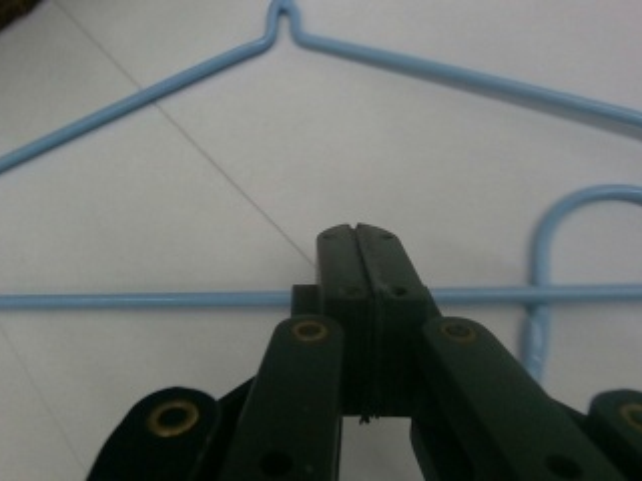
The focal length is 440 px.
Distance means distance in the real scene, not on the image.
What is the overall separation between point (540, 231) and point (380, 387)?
8.0 cm

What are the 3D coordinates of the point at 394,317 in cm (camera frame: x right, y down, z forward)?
(1.3, 1.3, 7.6)

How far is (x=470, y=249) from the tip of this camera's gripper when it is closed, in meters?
0.043

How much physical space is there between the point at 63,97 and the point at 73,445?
13.1cm

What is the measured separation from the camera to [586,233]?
128mm

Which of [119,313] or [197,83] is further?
[197,83]

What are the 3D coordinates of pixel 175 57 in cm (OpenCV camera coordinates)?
(-5.8, -7.3, 17.2)

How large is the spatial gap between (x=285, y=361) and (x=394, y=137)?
102 mm

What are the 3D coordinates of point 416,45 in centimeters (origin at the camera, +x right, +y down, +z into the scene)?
(3.4, -7.1, 15.7)

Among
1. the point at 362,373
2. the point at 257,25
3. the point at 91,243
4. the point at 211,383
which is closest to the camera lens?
the point at 362,373

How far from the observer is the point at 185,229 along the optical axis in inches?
5.78

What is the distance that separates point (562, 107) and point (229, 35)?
124mm

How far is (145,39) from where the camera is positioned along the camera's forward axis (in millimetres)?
177

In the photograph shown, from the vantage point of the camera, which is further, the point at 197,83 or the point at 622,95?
the point at 197,83

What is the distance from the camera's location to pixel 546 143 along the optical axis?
13.9cm

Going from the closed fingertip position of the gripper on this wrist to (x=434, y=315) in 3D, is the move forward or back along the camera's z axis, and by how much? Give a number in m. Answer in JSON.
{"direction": "back", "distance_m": 0.034}

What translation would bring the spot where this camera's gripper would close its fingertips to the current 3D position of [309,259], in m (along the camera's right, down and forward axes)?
(-0.010, -0.002, 0.025)

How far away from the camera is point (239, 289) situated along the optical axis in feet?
0.451

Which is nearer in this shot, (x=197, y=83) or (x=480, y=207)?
(x=480, y=207)

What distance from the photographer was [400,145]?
146 millimetres

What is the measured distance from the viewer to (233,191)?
149 mm

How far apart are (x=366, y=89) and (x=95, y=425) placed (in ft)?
0.462

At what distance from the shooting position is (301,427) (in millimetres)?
52

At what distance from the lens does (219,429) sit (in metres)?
0.056

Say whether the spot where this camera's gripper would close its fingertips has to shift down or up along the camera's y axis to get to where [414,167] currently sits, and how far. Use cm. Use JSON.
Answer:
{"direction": "up", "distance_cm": 3.2}

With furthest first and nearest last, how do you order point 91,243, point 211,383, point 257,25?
point 257,25, point 91,243, point 211,383

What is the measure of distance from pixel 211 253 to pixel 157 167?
41 mm
